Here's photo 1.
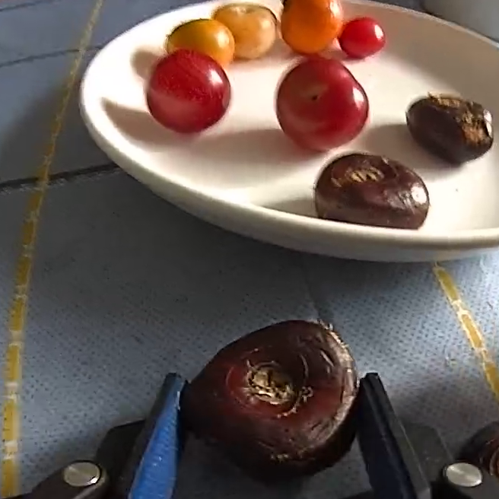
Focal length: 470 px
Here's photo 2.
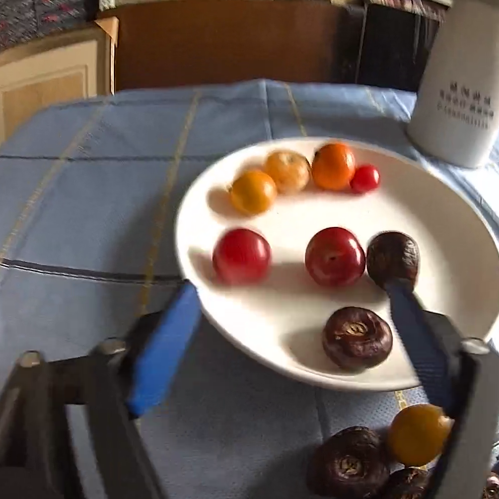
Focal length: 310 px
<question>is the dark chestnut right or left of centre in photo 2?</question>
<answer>right</answer>
